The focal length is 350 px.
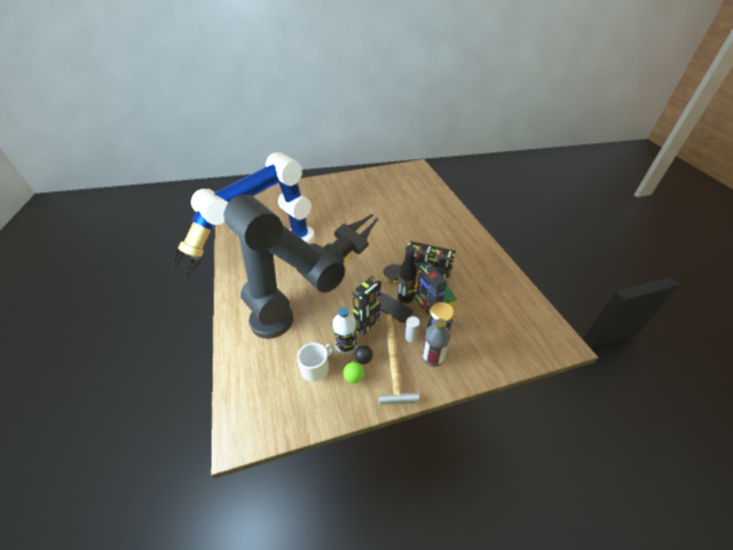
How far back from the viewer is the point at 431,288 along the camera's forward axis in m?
1.130

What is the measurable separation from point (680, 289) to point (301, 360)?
2468mm

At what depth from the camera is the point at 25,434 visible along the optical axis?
1640 mm

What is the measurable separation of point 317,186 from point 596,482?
1821 millimetres

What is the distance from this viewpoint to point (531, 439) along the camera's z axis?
1.595m

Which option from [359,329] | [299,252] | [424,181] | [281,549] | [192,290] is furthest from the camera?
[192,290]

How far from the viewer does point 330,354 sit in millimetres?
1089

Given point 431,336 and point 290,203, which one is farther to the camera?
point 290,203

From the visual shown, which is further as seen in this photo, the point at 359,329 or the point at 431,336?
the point at 359,329

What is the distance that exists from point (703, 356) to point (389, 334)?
1888 millimetres

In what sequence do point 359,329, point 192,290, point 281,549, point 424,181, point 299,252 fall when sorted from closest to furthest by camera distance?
point 299,252
point 359,329
point 281,549
point 424,181
point 192,290

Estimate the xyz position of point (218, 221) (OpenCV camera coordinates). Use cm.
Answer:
(-49.5, -17.8, 118.4)

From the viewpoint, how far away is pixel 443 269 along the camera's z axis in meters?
1.323

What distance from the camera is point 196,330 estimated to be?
2.051m

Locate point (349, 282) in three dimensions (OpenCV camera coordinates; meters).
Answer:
(-0.063, 0.028, 1.336)

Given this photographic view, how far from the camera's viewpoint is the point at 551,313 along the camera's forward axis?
1218 millimetres

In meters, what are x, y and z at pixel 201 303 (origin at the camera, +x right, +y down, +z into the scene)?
(-1.027, 0.174, 2.201)

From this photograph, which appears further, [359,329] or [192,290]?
[192,290]

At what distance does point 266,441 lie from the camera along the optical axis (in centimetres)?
92.8

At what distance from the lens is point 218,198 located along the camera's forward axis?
1.153 m

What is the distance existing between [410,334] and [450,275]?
35.6 centimetres

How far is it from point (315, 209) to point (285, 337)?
736mm

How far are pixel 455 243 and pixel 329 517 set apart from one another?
47.52 inches
